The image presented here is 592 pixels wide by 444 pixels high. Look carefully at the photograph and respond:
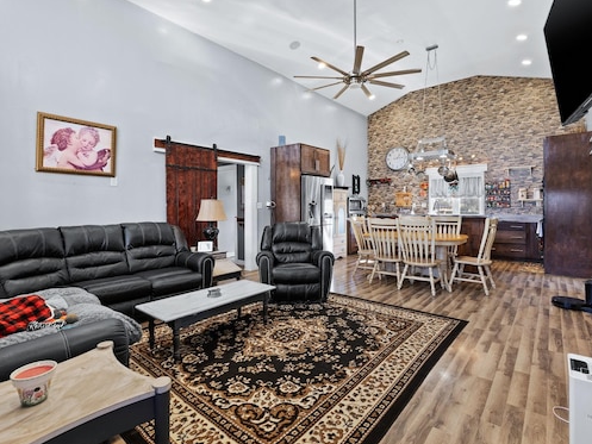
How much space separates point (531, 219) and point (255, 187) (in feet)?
18.9

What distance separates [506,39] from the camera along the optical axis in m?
5.28

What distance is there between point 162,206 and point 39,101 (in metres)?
1.81

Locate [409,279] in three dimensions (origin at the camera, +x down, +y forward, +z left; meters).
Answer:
(0.88, 4.96, -1.75)

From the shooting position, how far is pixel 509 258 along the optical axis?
273 inches

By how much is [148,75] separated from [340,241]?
16.4 ft

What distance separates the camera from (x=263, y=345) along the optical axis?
109 inches

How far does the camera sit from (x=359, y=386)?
220cm

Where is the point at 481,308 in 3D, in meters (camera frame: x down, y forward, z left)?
(1.01, 3.77, -2.18)

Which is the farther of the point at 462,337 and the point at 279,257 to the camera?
the point at 279,257

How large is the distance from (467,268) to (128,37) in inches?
249

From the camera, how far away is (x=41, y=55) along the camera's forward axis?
133 inches

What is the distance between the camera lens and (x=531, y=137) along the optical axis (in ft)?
22.7

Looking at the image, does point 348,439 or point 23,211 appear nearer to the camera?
point 348,439

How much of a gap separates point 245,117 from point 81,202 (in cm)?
299

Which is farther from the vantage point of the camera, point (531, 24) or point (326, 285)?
point (531, 24)

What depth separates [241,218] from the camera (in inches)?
271

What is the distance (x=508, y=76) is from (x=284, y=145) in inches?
212

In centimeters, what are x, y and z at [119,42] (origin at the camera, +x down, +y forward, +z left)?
(-232, 401, 227)

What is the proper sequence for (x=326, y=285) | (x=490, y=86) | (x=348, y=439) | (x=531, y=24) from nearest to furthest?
(x=348, y=439), (x=326, y=285), (x=531, y=24), (x=490, y=86)

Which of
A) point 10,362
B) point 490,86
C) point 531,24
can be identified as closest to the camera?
point 10,362

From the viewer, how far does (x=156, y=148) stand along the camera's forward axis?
445 centimetres

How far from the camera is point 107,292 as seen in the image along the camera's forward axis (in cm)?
303
